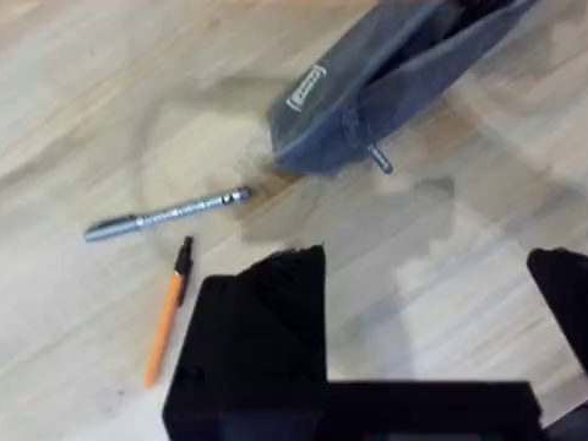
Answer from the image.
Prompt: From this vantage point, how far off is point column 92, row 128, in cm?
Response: around 38.5 cm

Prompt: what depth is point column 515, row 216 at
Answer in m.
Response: around 0.411 m

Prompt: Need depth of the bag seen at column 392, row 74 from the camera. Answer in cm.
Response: around 29.9 cm

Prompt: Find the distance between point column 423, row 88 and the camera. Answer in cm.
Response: around 33.7 cm

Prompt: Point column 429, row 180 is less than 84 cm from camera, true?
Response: yes

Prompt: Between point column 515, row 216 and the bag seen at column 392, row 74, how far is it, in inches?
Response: around 8.1 in

